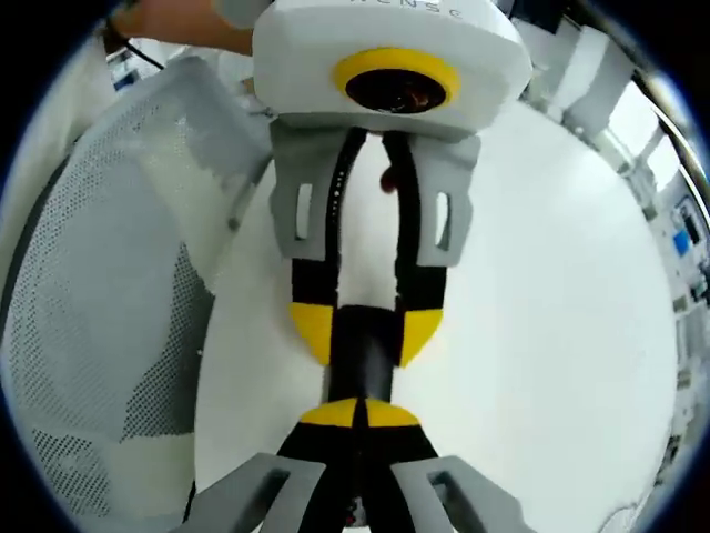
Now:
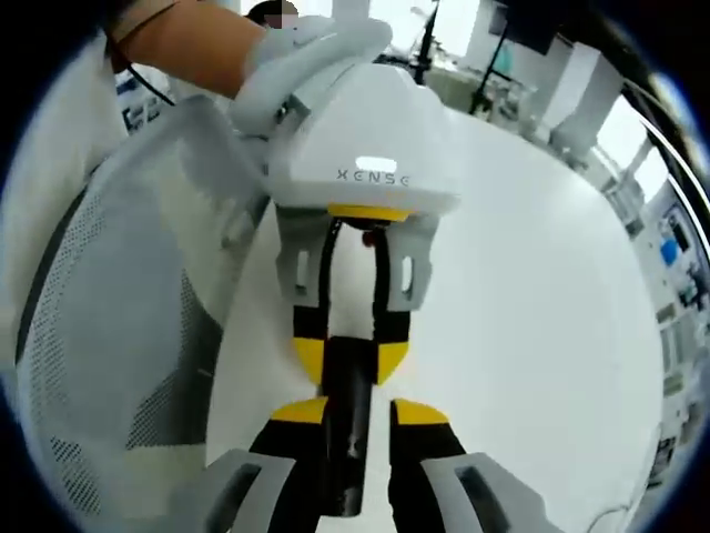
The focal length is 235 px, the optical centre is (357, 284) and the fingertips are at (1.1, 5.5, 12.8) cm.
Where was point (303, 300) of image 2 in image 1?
[305, 251]
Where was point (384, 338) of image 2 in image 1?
[411, 305]
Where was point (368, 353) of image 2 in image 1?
[390, 326]
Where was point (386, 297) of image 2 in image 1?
[416, 245]
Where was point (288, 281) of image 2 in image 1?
[286, 230]
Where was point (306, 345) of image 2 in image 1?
[309, 313]
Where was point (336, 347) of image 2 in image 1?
[348, 318]
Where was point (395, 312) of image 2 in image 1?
[427, 267]
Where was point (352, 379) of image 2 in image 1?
[368, 356]
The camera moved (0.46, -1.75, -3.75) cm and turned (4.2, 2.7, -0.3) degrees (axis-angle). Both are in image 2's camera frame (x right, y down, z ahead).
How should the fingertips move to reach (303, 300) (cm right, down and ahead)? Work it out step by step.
In image 1: (305, 251)
Lens distortion: small
Corrected for the turn = (305, 251) rotated by (-4.2, -2.7, 0.3) degrees = (294, 268)
Parallax in y = 268 - 300 = -32 px
Pixels from centre = 268 - 284 = -16 px
Depth = (focal length * move down - pixels from centre * move ahead) / parallax = (235 * (-1.75) - (-16) * (-3.75)) / (-32) = (-411.25 - 60) / (-32) = -471.25 / (-32) = 14.7 cm
Right of the camera = (x - centre x) * depth / focal length = (303 - 357) * 14.7 / 235 = -3.4 cm
Down from the camera = (y - centre y) * depth / focal length = (300 - 284) * 14.7 / 235 = 1.0 cm
From the fingertips = (right, down, depth) - fingertips = (-3.4, 1.0, 14.7) - (1.1, 5.5, 12.8) = (-4.5, -4.5, 1.9) cm
Between the fingers? no
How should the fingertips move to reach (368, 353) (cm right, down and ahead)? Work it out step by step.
In image 1: (390, 326)
Lens distortion: small
Corrected for the turn = (390, 326) rotated by (-4.2, -2.7, 0.3) degrees = (379, 344)
Parallax in x = 379 - 368 = 11 px
Pixels from centre = 379 - 357 = 22 px
Depth = (focal length * move right - pixels from centre * move ahead) / parallax = (235 * 0.46 - 22 * (-3.75)) / 11 = (108.1 - (-82.5)) / 11 = 190.6 / 11 = 17.3 cm
Right of the camera: about 0.9 cm
Down from the camera: about 5.3 cm
From the fingertips = (right, down, depth) - fingertips = (0.9, 5.3, 17.3) - (1.1, 5.5, 12.8) = (-0.2, -0.2, 4.5) cm
Between the fingers? no
